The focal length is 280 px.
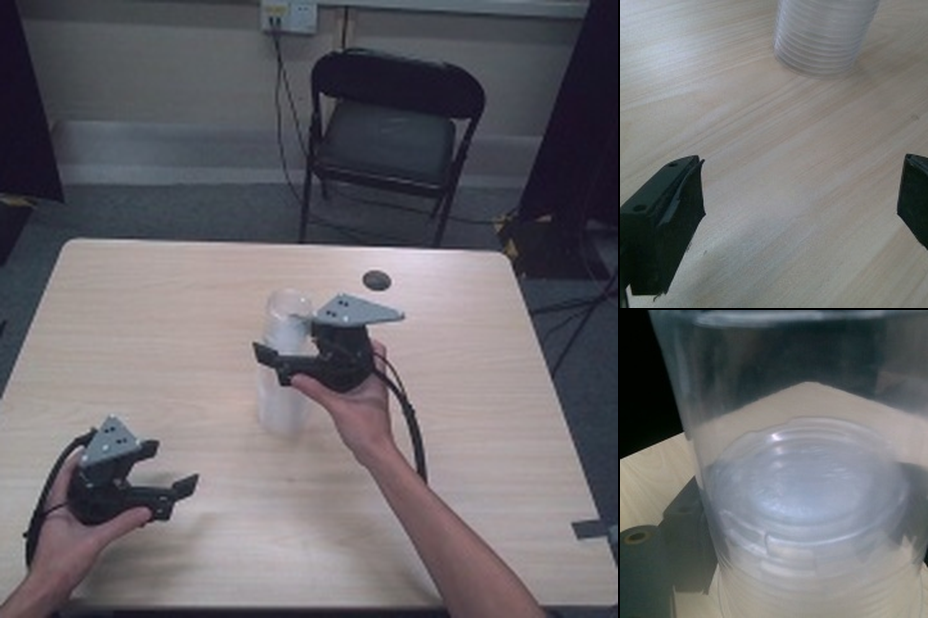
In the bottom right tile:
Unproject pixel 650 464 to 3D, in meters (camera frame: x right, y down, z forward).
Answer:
(-0.180, 0.001, 0.416)

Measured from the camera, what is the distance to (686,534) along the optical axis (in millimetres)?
73

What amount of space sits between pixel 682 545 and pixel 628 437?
91.7cm

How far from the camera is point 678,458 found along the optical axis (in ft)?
1.38

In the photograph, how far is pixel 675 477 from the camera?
0.38 m

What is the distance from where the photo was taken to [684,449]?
0.44m

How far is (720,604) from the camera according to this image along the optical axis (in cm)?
23.0

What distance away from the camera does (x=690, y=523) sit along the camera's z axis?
0.07 meters

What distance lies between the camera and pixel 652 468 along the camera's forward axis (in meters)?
0.41

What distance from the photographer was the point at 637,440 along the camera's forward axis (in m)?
0.90

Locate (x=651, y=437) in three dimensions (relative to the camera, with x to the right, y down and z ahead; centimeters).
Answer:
(-39.9, -8.6, 93.1)

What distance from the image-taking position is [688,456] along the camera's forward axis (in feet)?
1.37

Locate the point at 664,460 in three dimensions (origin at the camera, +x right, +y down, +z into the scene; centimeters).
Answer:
(-16.1, -0.5, 41.9)
